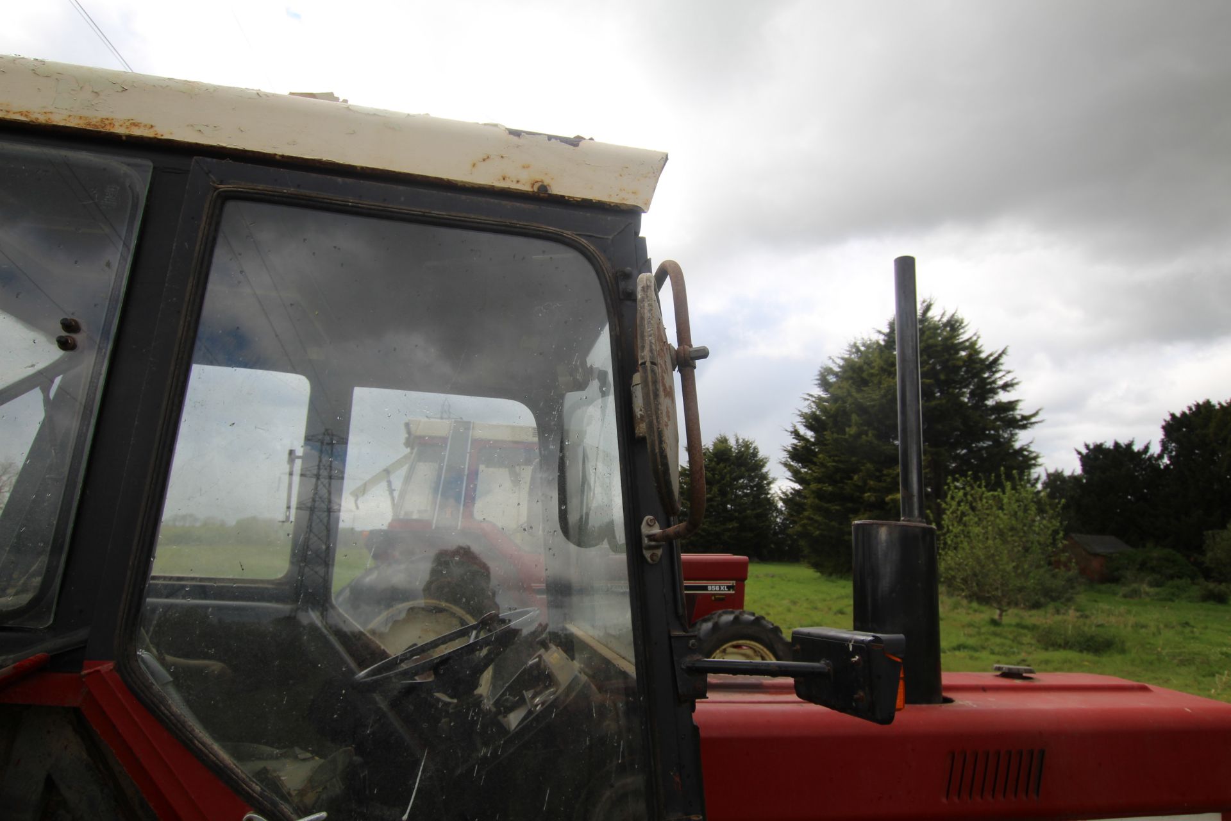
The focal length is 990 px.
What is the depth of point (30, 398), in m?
1.51
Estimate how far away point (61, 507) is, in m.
1.49
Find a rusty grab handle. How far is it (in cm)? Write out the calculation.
Location: (690, 408)
Endpoints: (677, 262), (690, 533)
Size in the image = √((690 − 677)² + (533 − 262)²) = 271 px
True size ≈ 44.7 cm
Depth = focal length × true size / size in the image = 990 × 44.7 / 271 = 163.3 cm
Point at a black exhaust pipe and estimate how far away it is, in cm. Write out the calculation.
Location: (904, 541)
Endpoints: (904, 256), (908, 703)
Size in the image = √((908 − 904)² + (703 − 256)²) = 447 px
True size ≈ 100.4 cm
Depth = focal length × true size / size in the image = 990 × 100.4 / 447 = 222.4 cm
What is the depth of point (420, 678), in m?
1.60
